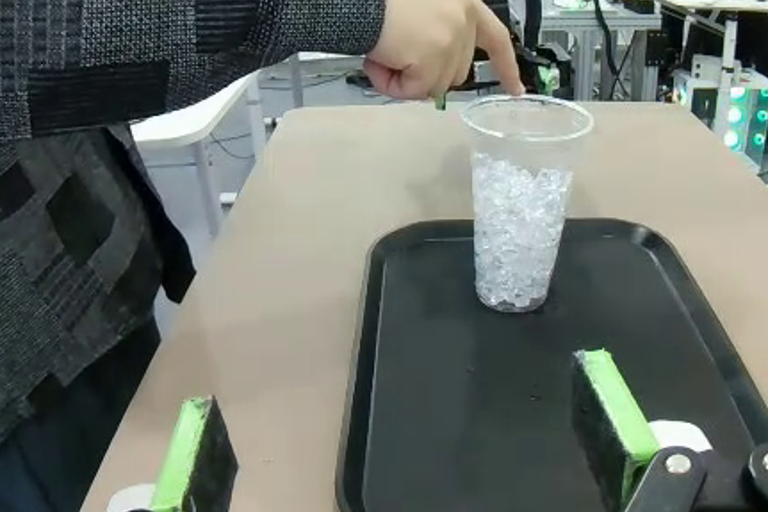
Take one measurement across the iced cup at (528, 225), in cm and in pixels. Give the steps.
True size ≈ 15.6 cm
Opposite edges: (528, 97), (528, 309)
Size in pixels = 309 − 97 = 212 px
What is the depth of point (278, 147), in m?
0.792
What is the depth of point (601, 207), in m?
0.614
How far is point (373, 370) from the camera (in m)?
0.429
